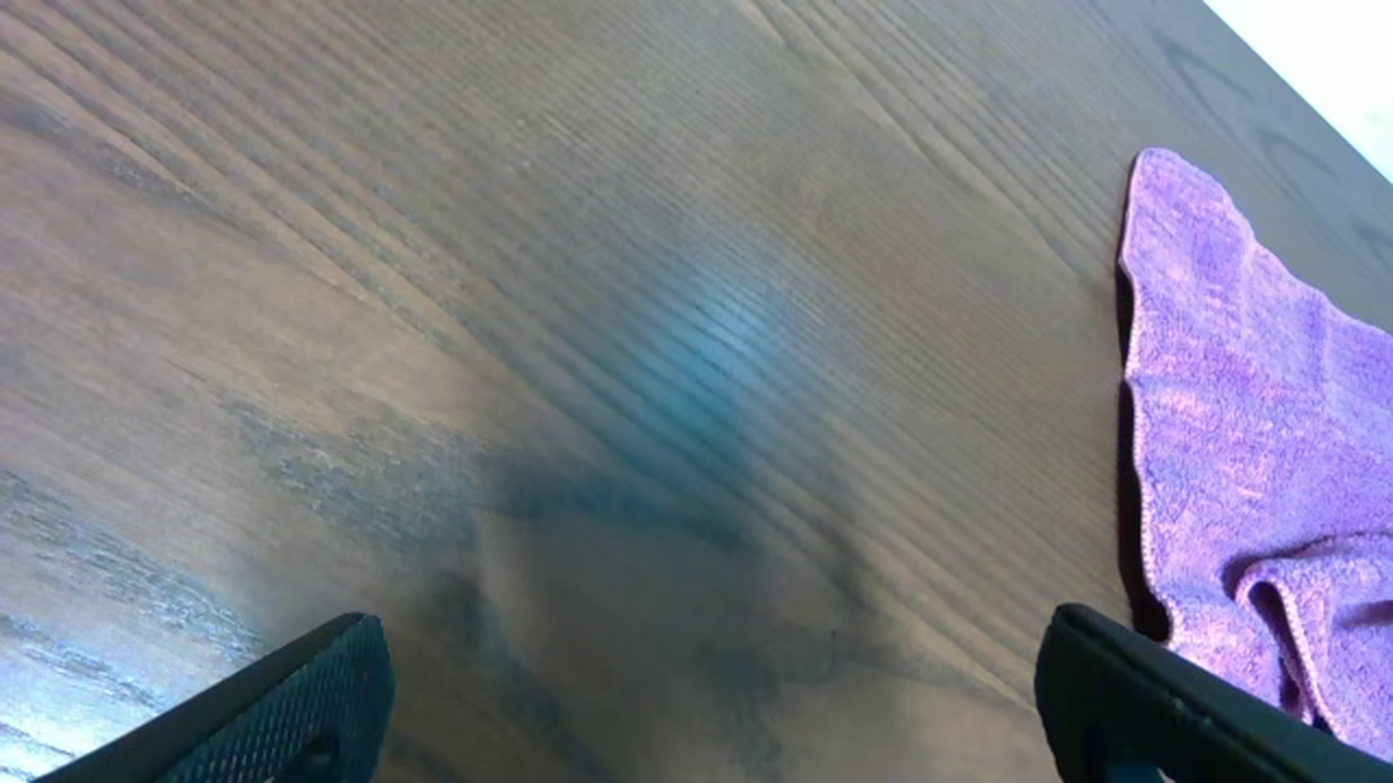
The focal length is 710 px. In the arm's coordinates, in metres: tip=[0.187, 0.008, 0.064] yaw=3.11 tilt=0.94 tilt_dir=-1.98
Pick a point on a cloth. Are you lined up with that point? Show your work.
Cloth: at (1241, 425)
Where the gripper would land if it went straight down: (540, 657)
Offset right in the image ~ 0.313 m
Offset up in the image ~ 0.106 m
Image right, in the arm's axes = (cos(yaw), sin(yaw)) = (cos(3.11), sin(3.11)) = (-1.000, 0.032)
Image up, in the arm's axes = (-sin(yaw), cos(yaw)) = (-0.032, -1.000)
Move = offset right * image right + offset up * image up = 0.313 * (-1.000, 0.032) + 0.106 * (-0.032, -1.000) = (-0.316, -0.096) m
Target = tip + move = (0.187, 0.008) + (-0.316, -0.096) = (-0.129, -0.088) m
Distance to move = sqrt((-0.316)**2 + (-0.096)**2) = 0.330 m
Lined up (within 0.02 m)? 0.330 >= 0.02, so no
